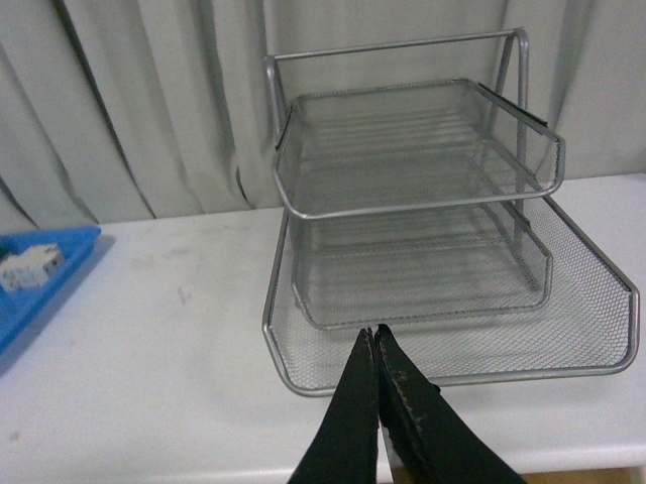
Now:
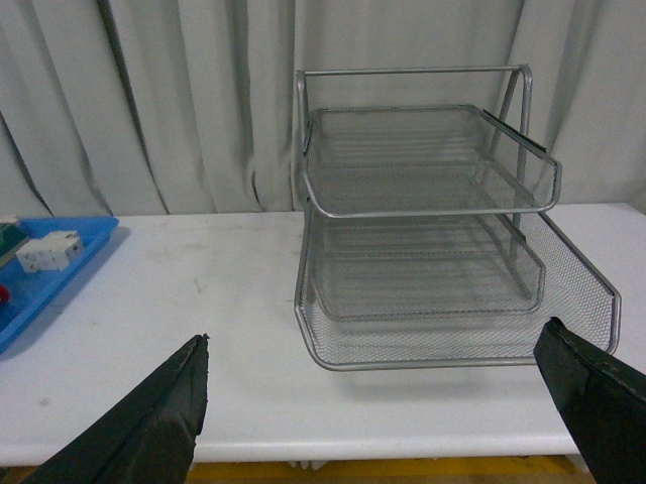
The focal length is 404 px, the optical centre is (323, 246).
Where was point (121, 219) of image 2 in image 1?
[106, 227]
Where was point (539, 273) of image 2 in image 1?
[546, 263]
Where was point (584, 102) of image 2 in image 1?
[592, 65]
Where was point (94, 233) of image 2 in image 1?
[76, 244]
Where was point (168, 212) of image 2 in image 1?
[154, 216]
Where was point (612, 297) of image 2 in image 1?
[628, 294]
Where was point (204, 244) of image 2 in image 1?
[190, 249]
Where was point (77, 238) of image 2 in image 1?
[56, 252]
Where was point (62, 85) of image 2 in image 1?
[25, 91]
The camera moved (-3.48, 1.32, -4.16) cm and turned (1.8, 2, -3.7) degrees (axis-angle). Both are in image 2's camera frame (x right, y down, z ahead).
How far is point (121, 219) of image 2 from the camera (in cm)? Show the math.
Same point in image 1: (106, 227)
Lens distortion: small
Corrected for the turn = (106, 227) rotated by (-1.8, -2, 3.7) degrees = (89, 225)
Disparity in x = 89 - 121 = -32 px
Pixels from centre = 89 - 323 = -234 px
Depth = (focal length · move right - pixels from centre · move ahead) / disparity = (404 · (-3.48) - (-234) · (-4.16)) / (-32) = (-1405.92 - 973.44) / (-32) = -2379.36 / (-32) = 74.4 cm
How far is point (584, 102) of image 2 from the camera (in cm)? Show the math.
Same point in image 1: (592, 65)
Lens distortion: small
Corrected for the turn = (592, 65) rotated by (-1.8, -2, 3.7) degrees = (579, 100)
Disparity in x = 579 - 584 = -5 px, too small to triangulate
Depth by eye ≈ 62.8 cm
